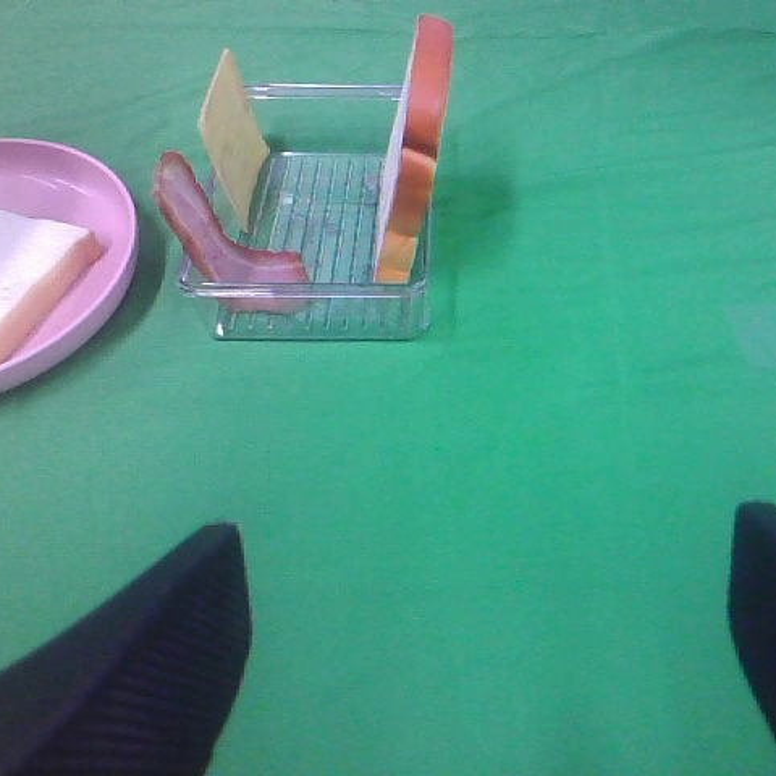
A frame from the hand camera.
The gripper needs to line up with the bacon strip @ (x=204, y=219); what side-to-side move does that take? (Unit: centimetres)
It's 14.4 centimeters to the left.
